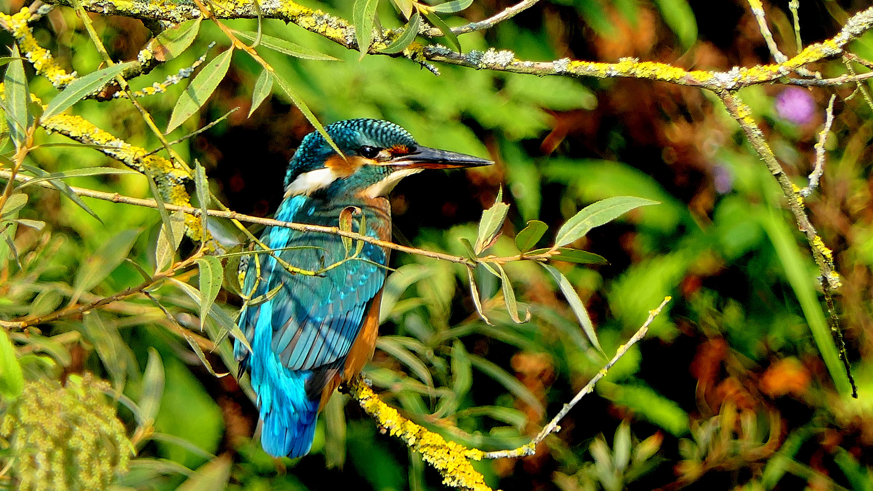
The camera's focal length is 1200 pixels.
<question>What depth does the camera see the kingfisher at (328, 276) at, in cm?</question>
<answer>Approx. 50 centimeters</answer>
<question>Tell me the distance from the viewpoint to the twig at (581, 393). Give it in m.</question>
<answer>Approx. 0.38 meters</answer>
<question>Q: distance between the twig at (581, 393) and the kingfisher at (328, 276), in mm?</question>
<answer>Approx. 150 millimeters</answer>
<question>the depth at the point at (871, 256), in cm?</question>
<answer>Approx. 56 centimeters</answer>
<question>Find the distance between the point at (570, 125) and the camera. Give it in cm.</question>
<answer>Approx. 57 centimeters</answer>
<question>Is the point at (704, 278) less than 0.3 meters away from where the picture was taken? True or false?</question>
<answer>False</answer>
